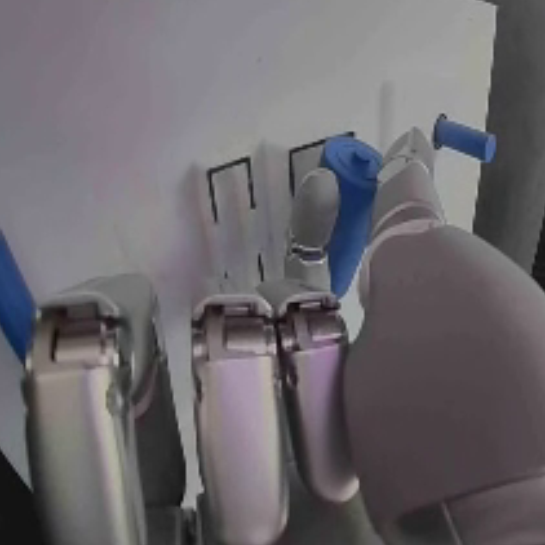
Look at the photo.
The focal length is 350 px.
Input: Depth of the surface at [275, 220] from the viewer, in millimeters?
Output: 176 mm
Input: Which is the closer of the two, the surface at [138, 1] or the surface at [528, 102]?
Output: The surface at [138, 1]
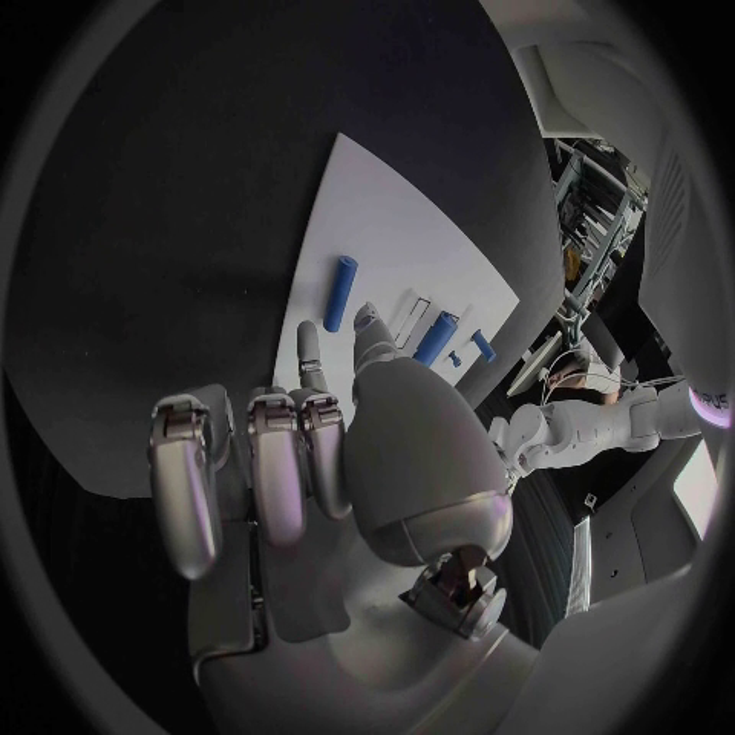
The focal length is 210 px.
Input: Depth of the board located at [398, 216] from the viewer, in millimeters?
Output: 145 mm
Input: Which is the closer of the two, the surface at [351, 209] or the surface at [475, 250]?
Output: The surface at [351, 209]
